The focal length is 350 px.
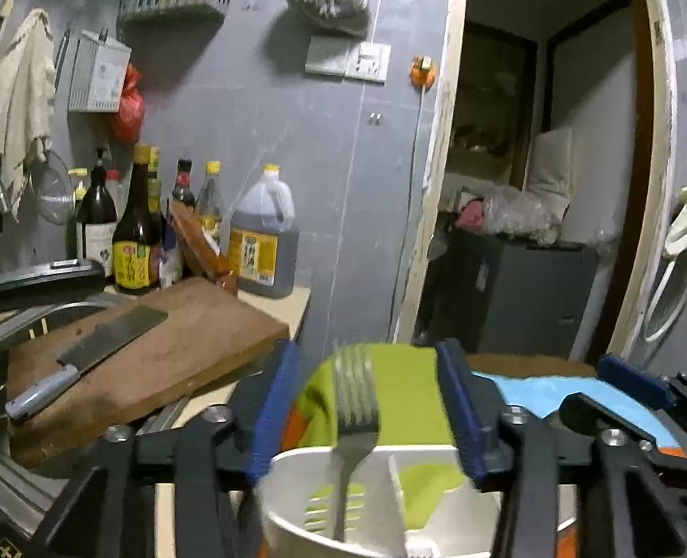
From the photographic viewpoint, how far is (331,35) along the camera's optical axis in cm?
60.7

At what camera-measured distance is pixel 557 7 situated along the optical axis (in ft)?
3.856

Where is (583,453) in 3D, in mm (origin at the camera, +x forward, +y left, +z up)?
(65, -59, -46)

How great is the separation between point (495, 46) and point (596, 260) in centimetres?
147.7

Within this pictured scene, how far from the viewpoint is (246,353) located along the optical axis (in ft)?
1.277

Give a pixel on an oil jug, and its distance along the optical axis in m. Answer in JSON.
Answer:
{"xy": [262, 243], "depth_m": 0.645}

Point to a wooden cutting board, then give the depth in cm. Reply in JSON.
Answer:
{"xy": [146, 351], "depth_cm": 37.2}

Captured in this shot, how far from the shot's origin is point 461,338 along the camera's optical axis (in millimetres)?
1370

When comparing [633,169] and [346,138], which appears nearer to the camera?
[346,138]

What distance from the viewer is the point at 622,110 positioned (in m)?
0.956

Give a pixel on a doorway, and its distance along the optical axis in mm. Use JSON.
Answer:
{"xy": [550, 158], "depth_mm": 1477}

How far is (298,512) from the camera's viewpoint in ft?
0.552

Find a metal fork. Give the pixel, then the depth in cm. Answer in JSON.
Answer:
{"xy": [354, 420], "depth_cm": 16.4}

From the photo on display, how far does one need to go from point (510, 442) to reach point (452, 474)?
0.143m

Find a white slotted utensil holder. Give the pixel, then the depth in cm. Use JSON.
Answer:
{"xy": [362, 557], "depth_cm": 10.7}

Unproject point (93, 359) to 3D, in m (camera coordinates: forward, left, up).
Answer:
(0.334, 0.301, -0.101)

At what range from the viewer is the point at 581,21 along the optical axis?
1.113 m

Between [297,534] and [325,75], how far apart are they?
74.6cm

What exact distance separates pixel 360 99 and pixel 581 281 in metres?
1.112

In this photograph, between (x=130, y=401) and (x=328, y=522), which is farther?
(x=130, y=401)

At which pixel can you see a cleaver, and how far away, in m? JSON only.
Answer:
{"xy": [89, 357], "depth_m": 0.337}

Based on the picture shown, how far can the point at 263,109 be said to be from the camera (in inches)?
26.21

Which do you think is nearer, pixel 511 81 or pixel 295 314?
pixel 295 314
